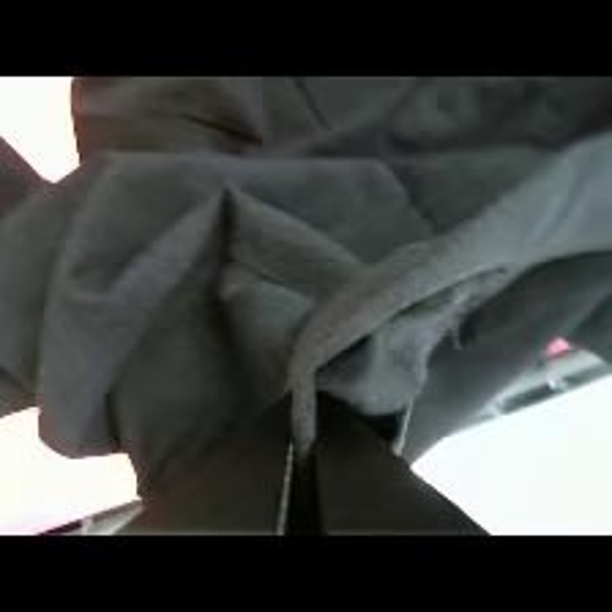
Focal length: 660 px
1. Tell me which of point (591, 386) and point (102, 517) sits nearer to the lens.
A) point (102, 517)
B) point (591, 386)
A
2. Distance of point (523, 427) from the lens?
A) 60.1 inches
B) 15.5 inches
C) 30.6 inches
B
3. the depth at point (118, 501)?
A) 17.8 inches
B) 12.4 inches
B
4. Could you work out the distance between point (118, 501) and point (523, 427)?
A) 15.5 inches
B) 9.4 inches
B
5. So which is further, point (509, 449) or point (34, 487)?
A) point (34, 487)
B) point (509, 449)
B
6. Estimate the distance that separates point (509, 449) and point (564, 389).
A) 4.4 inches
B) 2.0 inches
B
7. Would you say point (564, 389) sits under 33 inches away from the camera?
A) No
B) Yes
B
